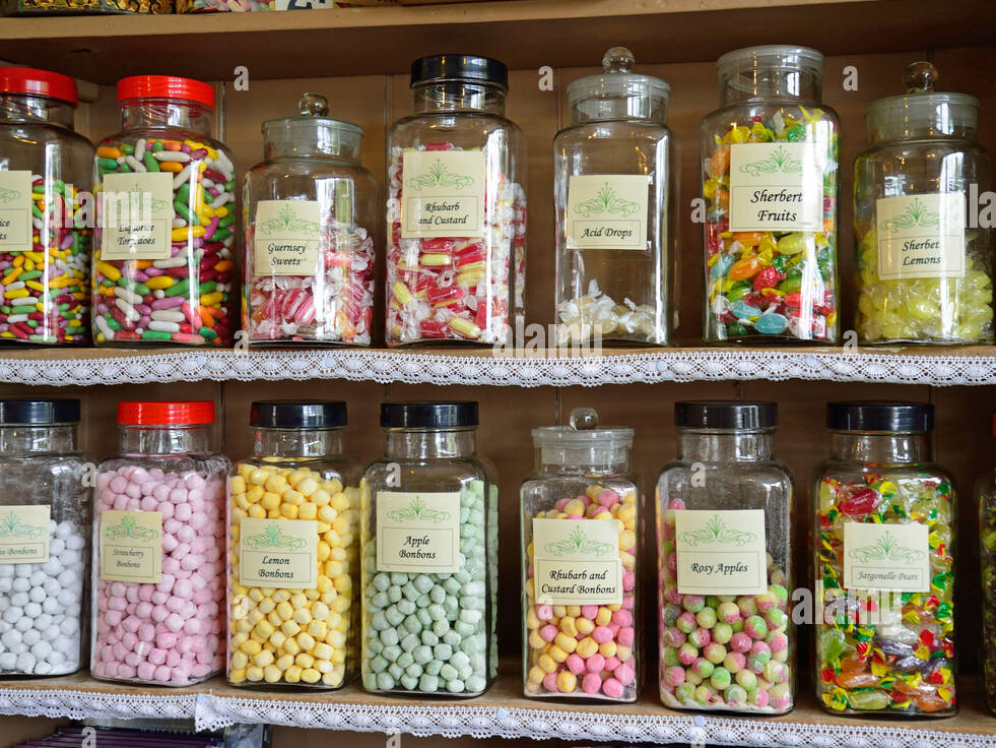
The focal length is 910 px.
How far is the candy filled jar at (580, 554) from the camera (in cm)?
112.7
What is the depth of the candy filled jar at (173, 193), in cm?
123.2
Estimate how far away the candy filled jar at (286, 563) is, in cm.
118.1
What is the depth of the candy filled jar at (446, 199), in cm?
116.5
